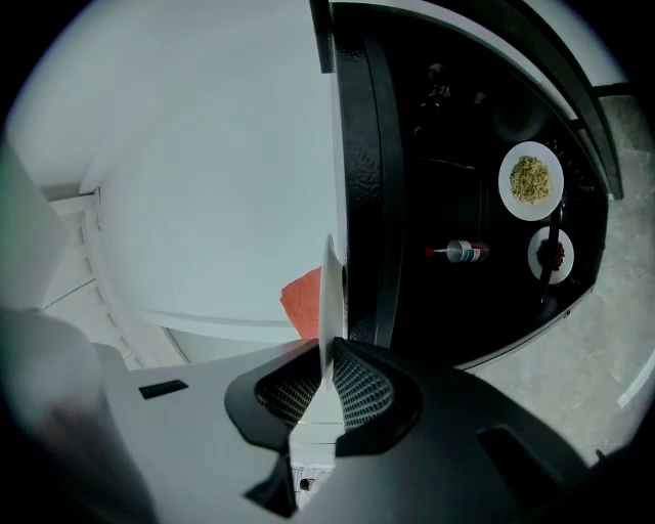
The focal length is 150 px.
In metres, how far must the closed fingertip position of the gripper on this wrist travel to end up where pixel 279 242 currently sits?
0.391

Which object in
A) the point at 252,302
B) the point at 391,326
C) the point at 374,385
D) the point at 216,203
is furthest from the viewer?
the point at 252,302

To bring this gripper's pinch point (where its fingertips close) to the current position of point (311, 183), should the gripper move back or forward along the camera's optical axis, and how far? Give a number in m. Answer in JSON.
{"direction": "forward", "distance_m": 0.285}

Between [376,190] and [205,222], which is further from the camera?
[205,222]

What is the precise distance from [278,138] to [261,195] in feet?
0.549

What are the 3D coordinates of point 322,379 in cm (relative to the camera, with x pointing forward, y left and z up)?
(9.9, 0.4, -8.5)

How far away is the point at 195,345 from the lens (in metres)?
0.824

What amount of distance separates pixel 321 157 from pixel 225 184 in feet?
0.972

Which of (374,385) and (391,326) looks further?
(391,326)

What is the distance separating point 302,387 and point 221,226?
524mm

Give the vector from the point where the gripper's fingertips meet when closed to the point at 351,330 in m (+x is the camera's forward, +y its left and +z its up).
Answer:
(0.008, -0.025, 0.001)

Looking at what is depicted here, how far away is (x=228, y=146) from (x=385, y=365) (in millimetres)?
579

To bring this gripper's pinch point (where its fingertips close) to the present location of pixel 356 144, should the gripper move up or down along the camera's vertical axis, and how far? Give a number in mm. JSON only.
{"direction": "up", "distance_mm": 113}

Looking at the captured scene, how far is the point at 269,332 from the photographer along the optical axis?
580 mm

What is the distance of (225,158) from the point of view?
0.355m

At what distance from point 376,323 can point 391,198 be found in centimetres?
7.8

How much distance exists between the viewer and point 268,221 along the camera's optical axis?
430 millimetres

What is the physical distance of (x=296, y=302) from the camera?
153 mm

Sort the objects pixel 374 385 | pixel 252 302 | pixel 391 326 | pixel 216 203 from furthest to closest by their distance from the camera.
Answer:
pixel 252 302 > pixel 216 203 > pixel 391 326 > pixel 374 385

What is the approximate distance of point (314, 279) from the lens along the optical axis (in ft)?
0.493

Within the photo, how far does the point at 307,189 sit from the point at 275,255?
0.717 ft

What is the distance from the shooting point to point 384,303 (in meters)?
0.092

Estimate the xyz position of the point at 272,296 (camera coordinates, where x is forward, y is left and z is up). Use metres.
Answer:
(0.528, 0.200, -0.117)

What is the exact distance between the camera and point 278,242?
452mm

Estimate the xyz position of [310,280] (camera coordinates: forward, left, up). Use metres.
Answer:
(0.151, 0.018, -0.017)

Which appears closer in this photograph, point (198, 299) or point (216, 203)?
point (216, 203)

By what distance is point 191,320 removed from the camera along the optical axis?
0.590 meters
